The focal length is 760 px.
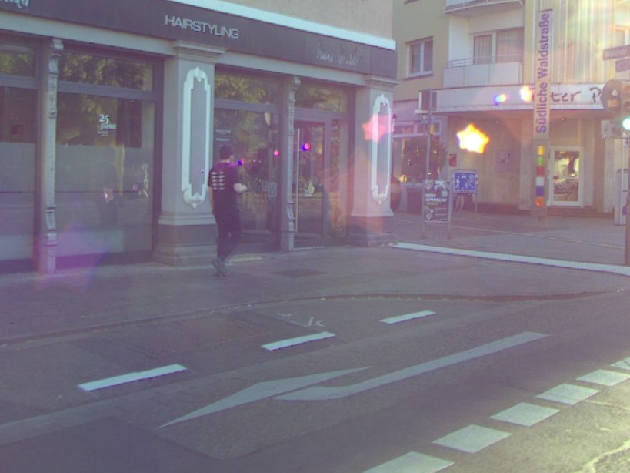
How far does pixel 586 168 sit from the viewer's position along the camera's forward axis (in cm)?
3109

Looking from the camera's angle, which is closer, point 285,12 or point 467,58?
point 285,12

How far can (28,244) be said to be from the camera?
9.68 m

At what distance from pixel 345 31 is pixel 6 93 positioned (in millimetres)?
6866

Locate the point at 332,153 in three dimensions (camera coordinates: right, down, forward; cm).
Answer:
(31, -153, 1486)

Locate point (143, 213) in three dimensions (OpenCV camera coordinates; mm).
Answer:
(-2571, -309, 11242)

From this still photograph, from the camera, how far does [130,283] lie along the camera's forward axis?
9197 millimetres

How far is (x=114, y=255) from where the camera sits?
10.7m

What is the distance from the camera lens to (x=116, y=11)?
9960 millimetres

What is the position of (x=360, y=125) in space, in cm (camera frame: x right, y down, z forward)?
(84, -209, 1522)

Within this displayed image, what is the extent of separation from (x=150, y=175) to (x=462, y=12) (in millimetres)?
22161

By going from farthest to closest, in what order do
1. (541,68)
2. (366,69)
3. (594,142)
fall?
(594,142)
(541,68)
(366,69)

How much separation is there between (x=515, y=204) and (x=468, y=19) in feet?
24.4

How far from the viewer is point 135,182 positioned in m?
11.0

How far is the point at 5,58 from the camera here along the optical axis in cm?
1086

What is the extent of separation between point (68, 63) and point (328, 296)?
559 cm

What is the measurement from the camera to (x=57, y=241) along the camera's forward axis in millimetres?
9623

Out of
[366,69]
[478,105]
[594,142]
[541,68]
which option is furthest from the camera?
[594,142]

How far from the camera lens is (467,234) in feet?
59.9

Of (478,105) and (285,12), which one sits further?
(478,105)

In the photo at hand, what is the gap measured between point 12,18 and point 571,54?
2432 cm

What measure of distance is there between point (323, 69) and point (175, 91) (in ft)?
11.7
